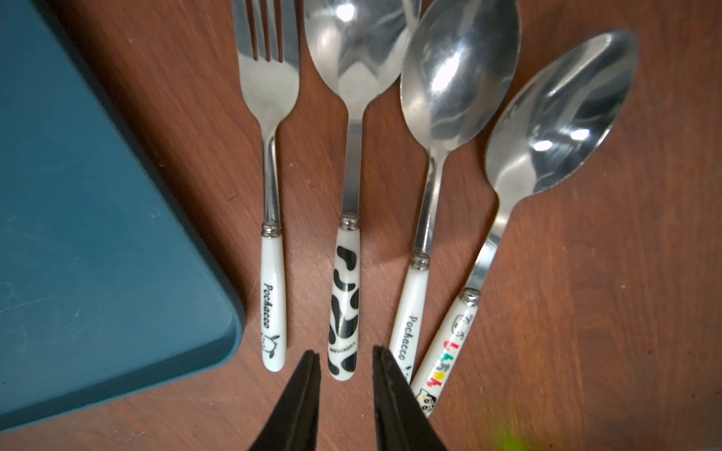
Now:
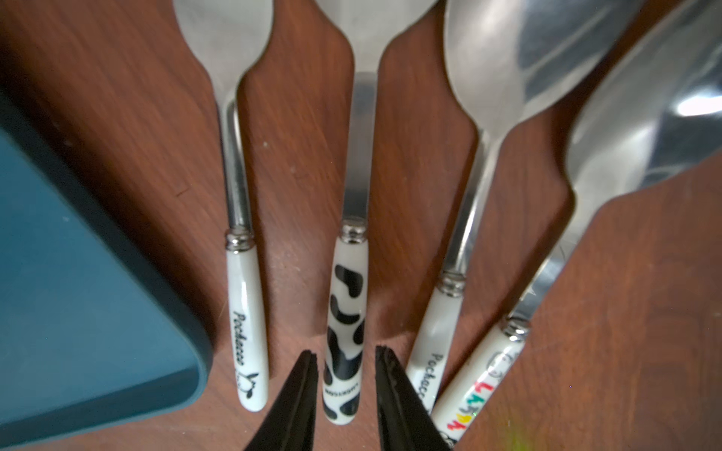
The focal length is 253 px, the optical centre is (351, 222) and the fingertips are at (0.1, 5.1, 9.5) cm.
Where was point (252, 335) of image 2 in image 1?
[276, 303]
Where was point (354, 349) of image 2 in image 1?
[351, 312]
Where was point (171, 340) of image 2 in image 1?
[216, 311]
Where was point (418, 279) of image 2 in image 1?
[397, 260]
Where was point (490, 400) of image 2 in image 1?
[460, 362]
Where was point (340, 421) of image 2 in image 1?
[341, 377]
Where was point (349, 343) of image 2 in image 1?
[347, 306]
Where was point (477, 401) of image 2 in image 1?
[447, 358]
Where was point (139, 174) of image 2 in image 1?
[205, 185]
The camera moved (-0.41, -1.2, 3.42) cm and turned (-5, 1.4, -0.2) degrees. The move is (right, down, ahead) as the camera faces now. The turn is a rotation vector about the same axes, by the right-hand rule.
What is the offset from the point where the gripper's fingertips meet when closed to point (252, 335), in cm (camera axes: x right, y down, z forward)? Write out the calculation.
In image 1: (276, 303)
Lens distortion: small
Without the rotation = (276, 303) rotated by (5, -1.4, 0.2) degrees = (271, 280)
Disparity in y = 280 - 335 = -55 px
Pixels from centre = 280 - 222 = 58 px
Depth = (focal length · move down - pixels from centre · move ahead) / disparity = (253 · (-1.2) - 58 · 3.42) / (-55) = (-303.6 - 198.36) / (-55) = -501.96 / (-55) = 9.1 cm
Right of the camera ≈ -3.6 cm
Down from the camera ≈ 3.8 cm
Offset = (right, down, depth) - fingertips = (-3.6, 3.8, 9.1) - (0.1, 5.1, 9.5) = (-3.7, -1.3, -0.4) cm
Between the fingers? maybe
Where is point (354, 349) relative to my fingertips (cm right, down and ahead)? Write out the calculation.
In image 1: (351, 312)
Lens distortion: small
Without the rotation = (351, 312) rotated by (5, -1.4, 0.2) degrees = (345, 288)
Disparity in y = 288 - 349 = -61 px
Pixels from centre = 288 - 222 = 66 px
Depth = (focal length · move down - pixels from centre · move ahead) / disparity = (253 · (-1.2) - 66 · 3.42) / (-61) = (-303.6 - 225.72) / (-61) = -529.32 / (-61) = 8.7 cm
Right of the camera ≈ 0.1 cm
Down from the camera ≈ 4.1 cm
Offset = (right, down, depth) - fingertips = (0.1, 4.1, 8.7) - (0.1, 5.1, 9.5) = (0.0, -1.0, -0.8) cm
Between the fingers? maybe
